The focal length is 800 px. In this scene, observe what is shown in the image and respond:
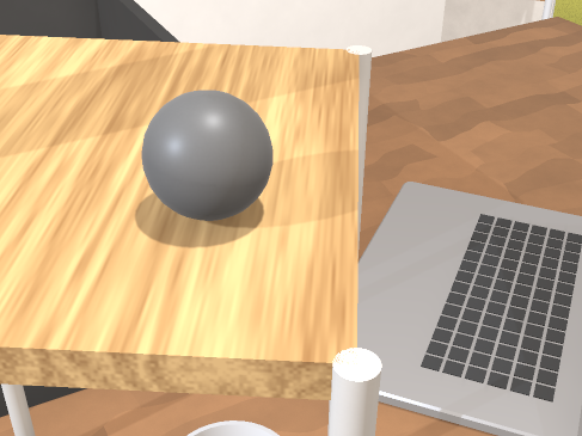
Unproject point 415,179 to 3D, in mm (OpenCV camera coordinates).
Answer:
(151, -46, 968)

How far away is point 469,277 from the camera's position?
2.557 ft

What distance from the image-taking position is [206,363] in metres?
0.22

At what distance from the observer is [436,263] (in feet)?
2.63

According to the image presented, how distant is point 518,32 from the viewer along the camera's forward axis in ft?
4.63

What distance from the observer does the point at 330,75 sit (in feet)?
1.24

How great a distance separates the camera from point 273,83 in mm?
371

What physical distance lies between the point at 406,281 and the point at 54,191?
0.53m

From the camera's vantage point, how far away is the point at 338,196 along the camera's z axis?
28.6 cm

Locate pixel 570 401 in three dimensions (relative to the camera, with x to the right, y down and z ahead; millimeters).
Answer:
(228, 150, 639)

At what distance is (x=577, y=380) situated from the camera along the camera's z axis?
66.0 centimetres

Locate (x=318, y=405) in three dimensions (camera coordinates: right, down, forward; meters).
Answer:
(0.023, 0.154, 0.652)

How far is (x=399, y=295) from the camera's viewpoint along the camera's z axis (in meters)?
0.76
